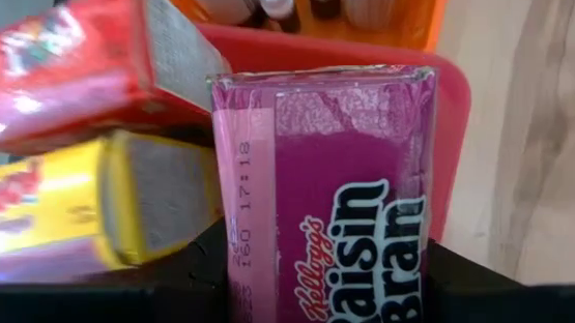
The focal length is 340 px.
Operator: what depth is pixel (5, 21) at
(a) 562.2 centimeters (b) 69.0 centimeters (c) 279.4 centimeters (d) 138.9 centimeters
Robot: (d) 138.9 centimeters
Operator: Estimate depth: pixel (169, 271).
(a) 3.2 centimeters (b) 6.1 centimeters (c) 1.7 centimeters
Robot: (b) 6.1 centimeters
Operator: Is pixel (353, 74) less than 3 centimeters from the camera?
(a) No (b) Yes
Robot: (a) No
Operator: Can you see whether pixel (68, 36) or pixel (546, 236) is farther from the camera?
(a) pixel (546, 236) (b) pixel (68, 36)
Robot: (a) pixel (546, 236)
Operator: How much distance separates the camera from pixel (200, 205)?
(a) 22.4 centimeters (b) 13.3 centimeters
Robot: (b) 13.3 centimeters
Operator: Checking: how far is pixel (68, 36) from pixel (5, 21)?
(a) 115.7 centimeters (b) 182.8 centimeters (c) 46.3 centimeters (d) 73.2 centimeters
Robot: (b) 182.8 centimeters
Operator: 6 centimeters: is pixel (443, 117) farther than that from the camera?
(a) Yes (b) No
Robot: (a) Yes
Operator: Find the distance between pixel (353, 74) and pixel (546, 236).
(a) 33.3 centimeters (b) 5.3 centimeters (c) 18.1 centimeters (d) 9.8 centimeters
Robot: (c) 18.1 centimeters
